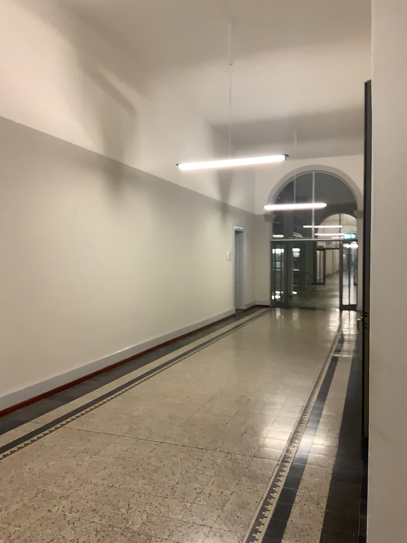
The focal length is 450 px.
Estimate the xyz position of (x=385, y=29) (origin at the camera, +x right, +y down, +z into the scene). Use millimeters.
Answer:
(527, -678, 1301)

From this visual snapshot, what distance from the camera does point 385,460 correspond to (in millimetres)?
1297

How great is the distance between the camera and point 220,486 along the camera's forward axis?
3.08 metres

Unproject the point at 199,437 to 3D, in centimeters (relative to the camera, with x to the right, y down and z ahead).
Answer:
(-3, 148, 390)

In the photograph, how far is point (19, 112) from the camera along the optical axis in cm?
493

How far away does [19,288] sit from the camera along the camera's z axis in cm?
477

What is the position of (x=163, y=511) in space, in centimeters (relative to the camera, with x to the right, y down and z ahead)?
(-24, 151, 278)

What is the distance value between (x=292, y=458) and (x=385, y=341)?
2548 mm

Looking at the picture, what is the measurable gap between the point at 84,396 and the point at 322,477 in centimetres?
279

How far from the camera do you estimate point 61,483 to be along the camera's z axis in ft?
10.2

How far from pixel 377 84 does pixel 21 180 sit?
433 centimetres

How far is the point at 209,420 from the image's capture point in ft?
14.1

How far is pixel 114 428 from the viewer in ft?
13.4

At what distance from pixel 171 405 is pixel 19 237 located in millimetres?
2381

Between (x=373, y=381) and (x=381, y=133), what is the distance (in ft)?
2.33

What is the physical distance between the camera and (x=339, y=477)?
317cm

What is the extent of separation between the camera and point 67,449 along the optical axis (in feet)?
11.9

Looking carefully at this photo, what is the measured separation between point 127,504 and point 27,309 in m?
2.67
